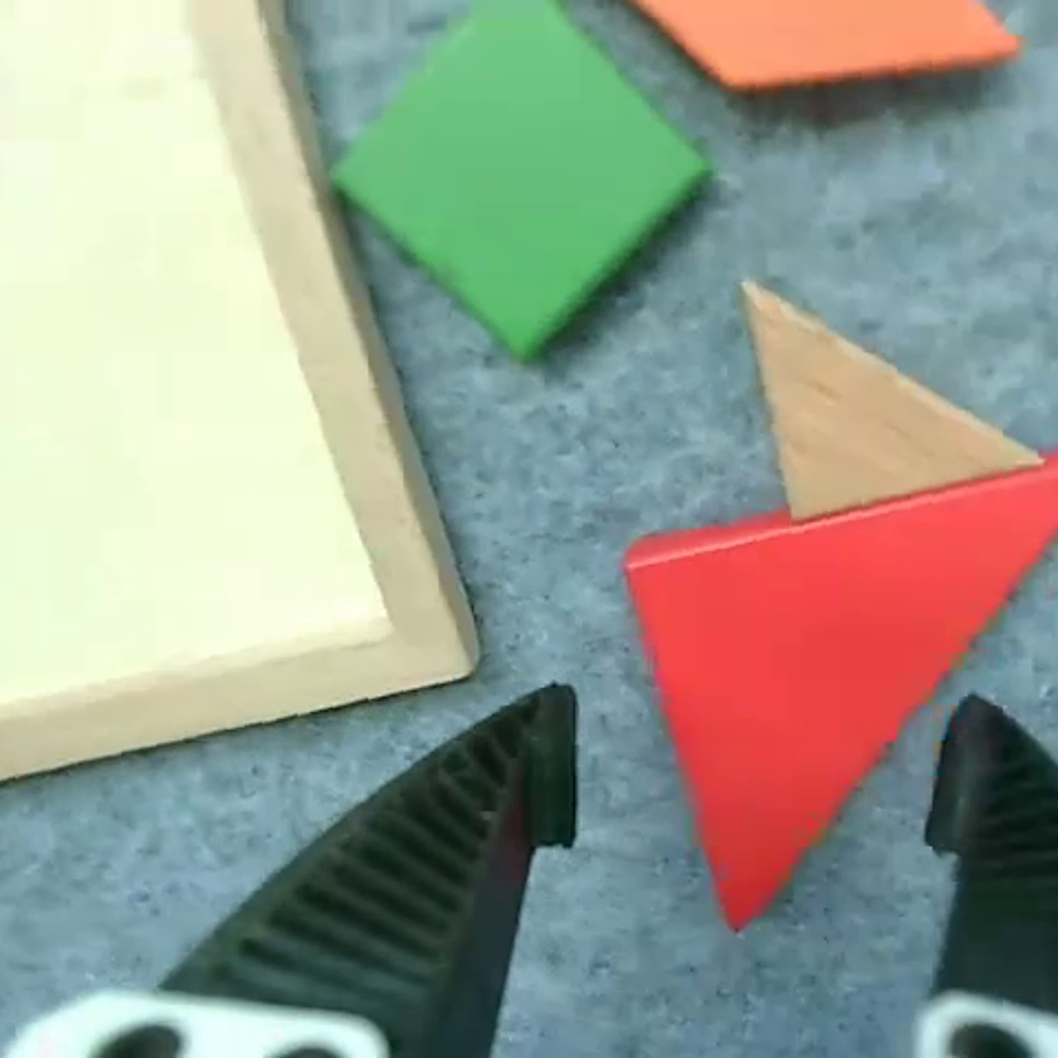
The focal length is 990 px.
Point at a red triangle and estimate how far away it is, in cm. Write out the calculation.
Position in the image: (799, 638)
Opposite edges: (716, 527), (928, 696)
Apparent size = sqrt((928 - 716)**2 + (696 - 527)**2) = 271 px
True size ~ 4.0 cm
Depth = focal length * true size / apparent size = 990 * 4.0 / 271 = 14.6 cm
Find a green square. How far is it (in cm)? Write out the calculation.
Position in the image: (519, 166)
Opposite edges: (422, 71), (623, 262)
Apparent size = sqrt((623 - 422)**2 + (262 - 71)**2) = 277 px
True size ~ 3.5 cm
Depth = focal length * true size / apparent size = 990 * 3.5 / 277 = 12.5 cm
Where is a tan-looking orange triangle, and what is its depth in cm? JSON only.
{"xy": [862, 430], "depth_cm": 13.6}
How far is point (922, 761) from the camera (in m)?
0.162
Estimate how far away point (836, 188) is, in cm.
13.5
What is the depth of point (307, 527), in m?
0.154
